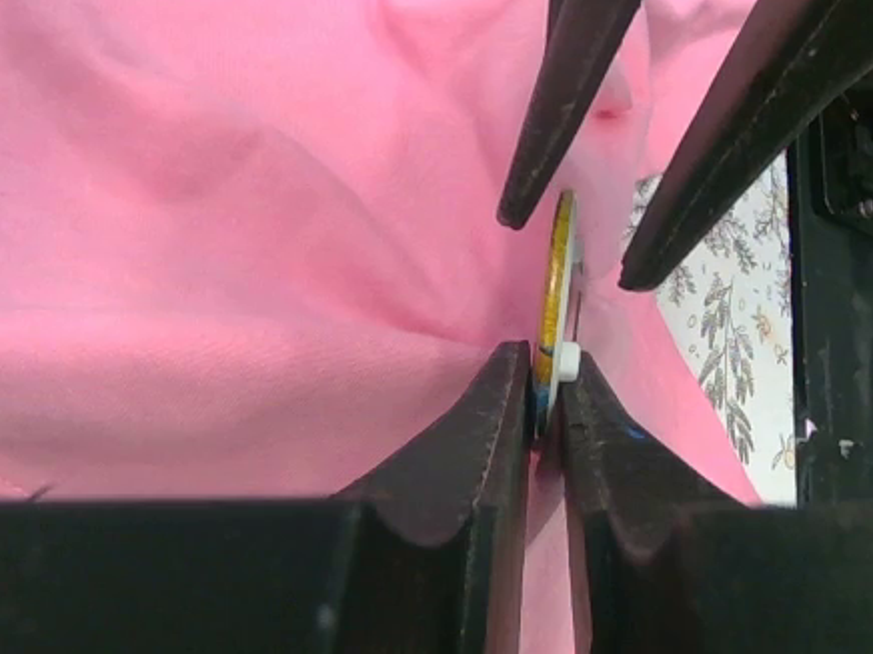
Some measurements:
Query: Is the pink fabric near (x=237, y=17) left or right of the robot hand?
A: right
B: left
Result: B: left
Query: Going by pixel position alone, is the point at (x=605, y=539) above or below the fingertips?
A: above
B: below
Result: B: below
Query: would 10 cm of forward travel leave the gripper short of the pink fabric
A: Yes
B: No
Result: A: Yes
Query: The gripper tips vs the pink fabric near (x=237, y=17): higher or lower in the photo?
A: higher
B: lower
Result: B: lower
